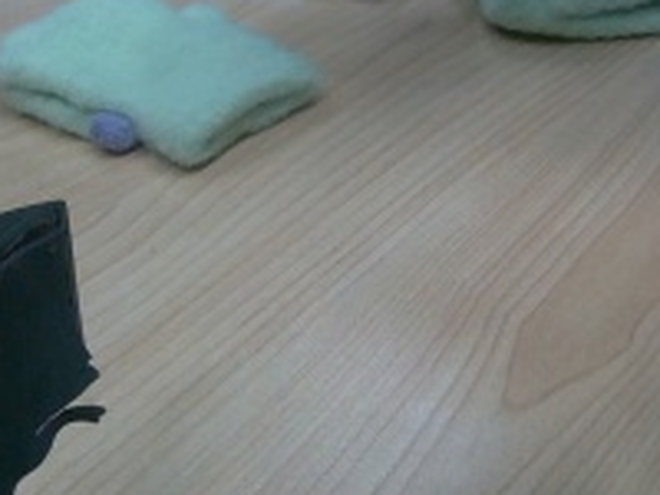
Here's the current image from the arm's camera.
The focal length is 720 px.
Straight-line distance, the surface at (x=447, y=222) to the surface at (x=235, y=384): 7 centimeters.
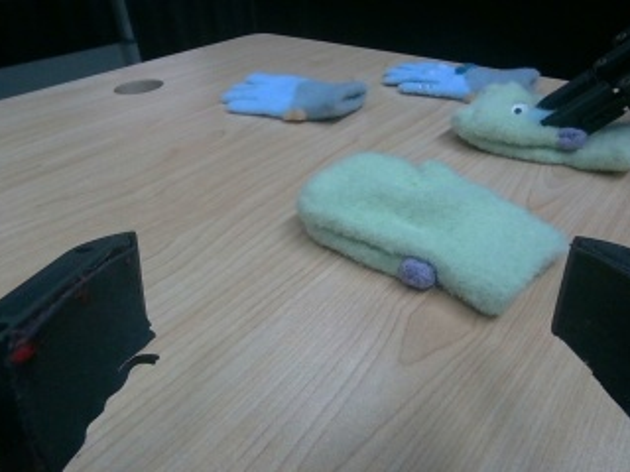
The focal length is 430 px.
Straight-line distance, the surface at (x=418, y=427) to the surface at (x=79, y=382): 10 centimeters.
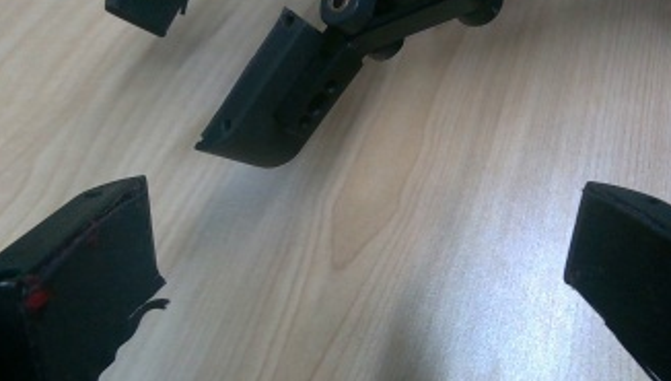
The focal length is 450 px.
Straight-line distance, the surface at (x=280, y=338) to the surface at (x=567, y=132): 14 centimeters.
